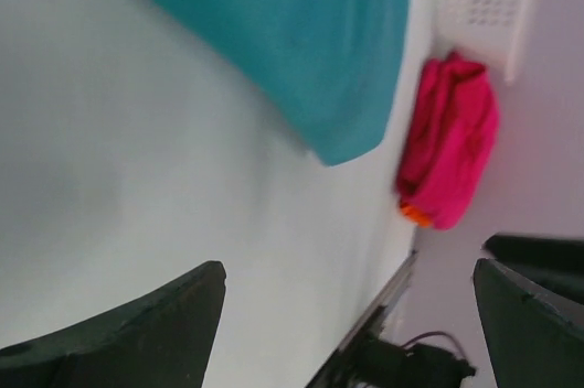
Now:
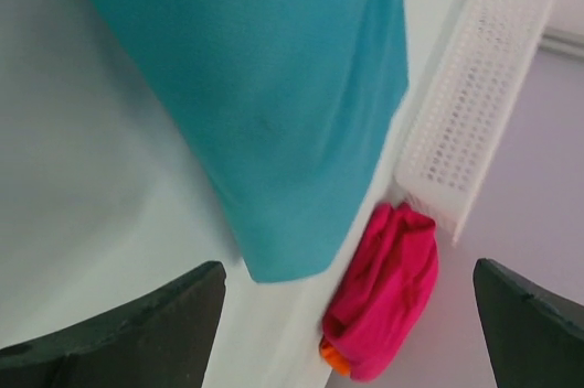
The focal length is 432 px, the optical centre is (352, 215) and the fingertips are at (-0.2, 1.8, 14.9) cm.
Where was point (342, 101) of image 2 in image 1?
out of view
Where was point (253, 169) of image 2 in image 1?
[298, 83]
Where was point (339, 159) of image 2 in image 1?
[367, 49]
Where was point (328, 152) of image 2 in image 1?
[355, 44]
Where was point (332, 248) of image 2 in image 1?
[381, 125]
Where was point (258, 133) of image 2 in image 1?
[293, 52]
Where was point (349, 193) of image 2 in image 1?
[384, 73]
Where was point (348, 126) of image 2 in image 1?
[367, 17]
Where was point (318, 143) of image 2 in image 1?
[344, 44]
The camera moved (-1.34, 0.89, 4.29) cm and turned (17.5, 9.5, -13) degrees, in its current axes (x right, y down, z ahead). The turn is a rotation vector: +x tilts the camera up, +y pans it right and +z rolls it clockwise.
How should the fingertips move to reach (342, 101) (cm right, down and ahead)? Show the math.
Match in image 1: out of view, so can't triangulate
Estimated depth ≈ 19.0 cm
Right of the camera = (x - centre x) * depth / focal length = (342 - 352) * 19.0 / 432 = -0.4 cm
Down from the camera = (y - centre y) * depth / focal length = (101 - 215) * 19.0 / 432 = -5.0 cm
From the fingertips = (right, down, depth) - fingertips = (-0.4, -5.0, 19.0) - (-0.2, 1.8, 14.9) = (-0.2, -6.8, 4.1) cm
Would closing now pinch that exact spot? no
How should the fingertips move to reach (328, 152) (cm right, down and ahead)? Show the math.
Match in image 1: (355, 44)
Lens distortion: small
With the camera's turn undone = (355, 44) rotated by (-17.5, -9.5, 13) degrees = (307, 179)
Parallax in y = 179 - 152 = 27 px
Pixels from centre = 179 - 215 = -36 px
Depth = (focal length * move down - pixels from centre * move ahead) / parallax = (432 * 0.89 - (-36) * 4.29) / 27 = (384.48 - (-154.44)) / 27 = 538.92 / 27 = 20.0 cm
Right of the camera = (x - centre x) * depth / focal length = (328 - 352) * 20.0 / 432 = -1.1 cm
Down from the camera = (y - centre y) * depth / focal length = (152 - 215) * 20.0 / 432 = -2.9 cm
From the fingertips = (right, down, depth) - fingertips = (-1.1, -2.9, 20.0) - (-0.2, 1.8, 14.9) = (-0.9, -4.7, 5.1) cm
Would closing now pinch that exact spot? no
